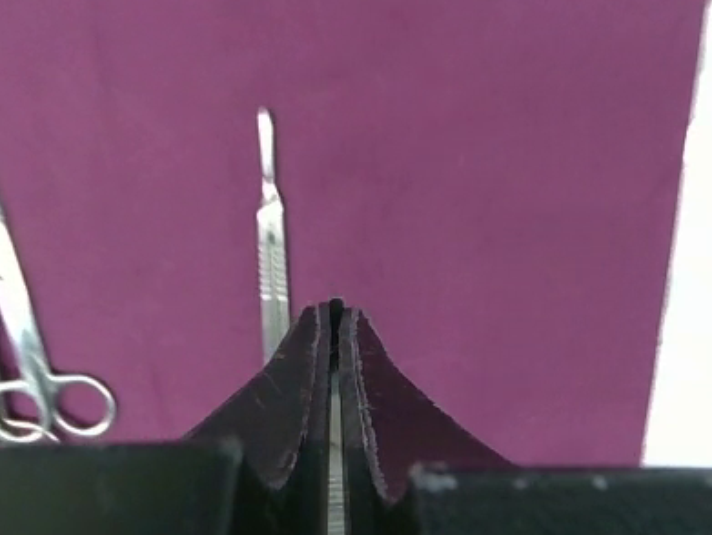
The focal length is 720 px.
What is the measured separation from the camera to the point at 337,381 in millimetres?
105

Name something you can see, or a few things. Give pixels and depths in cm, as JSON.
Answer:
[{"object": "slim handle", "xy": [270, 237], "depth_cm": 24.2}]

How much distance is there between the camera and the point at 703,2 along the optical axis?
195mm

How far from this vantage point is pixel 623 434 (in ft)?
0.844

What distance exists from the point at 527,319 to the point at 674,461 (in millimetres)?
214

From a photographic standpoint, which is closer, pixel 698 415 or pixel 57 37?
pixel 57 37

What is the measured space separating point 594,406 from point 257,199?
13.7 cm

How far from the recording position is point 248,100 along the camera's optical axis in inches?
8.77

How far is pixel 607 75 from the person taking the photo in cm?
20.6

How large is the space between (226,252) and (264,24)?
7.8 cm

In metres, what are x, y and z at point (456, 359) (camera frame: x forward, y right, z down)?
(0.253, 0.035, 0.032)

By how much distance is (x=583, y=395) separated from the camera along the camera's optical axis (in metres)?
0.252

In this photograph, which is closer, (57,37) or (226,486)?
(226,486)

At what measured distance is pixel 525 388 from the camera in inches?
10.02

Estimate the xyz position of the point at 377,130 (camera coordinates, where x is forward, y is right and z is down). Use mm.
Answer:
(221, 7, -43)

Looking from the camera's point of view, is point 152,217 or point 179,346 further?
point 179,346

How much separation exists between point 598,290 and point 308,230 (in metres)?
0.097

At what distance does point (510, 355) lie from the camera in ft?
0.819
